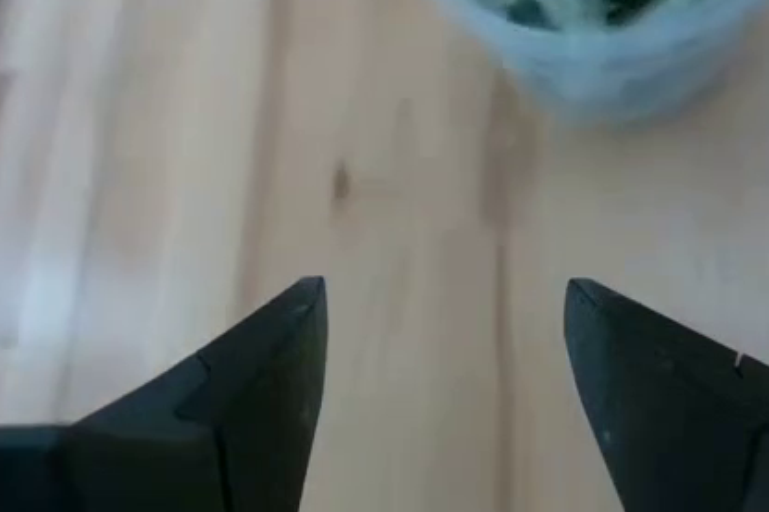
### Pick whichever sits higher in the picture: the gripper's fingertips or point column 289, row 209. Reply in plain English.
In the picture, point column 289, row 209 appears higher than the gripper's fingertips.

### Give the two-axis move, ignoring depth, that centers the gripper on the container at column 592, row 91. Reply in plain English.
You'd go 0.054 meters to the right and 0.023 meters up.

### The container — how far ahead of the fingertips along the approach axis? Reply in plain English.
0.097 meters from the fingertips.

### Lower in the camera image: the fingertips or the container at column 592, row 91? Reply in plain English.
The fingertips are lower in the camera image.

